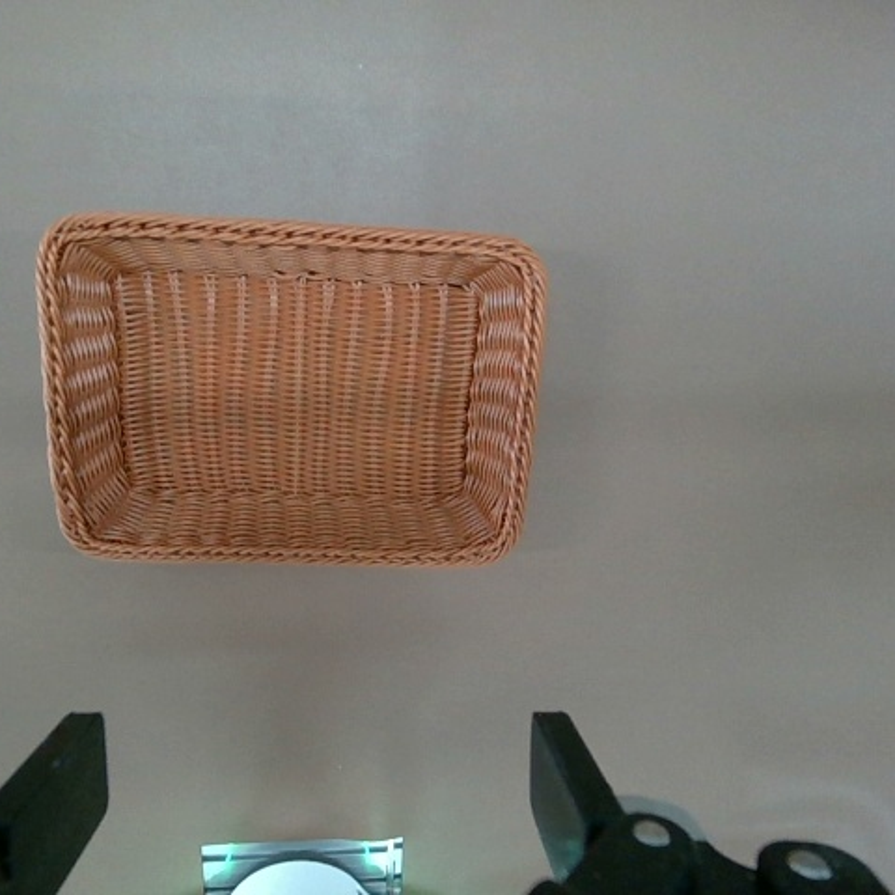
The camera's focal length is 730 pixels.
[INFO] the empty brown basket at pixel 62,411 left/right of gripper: left
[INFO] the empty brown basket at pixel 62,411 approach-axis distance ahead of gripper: 0.341 m
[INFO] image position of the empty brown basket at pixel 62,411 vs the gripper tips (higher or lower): higher
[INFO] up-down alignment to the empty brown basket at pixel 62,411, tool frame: up: 0.063 m
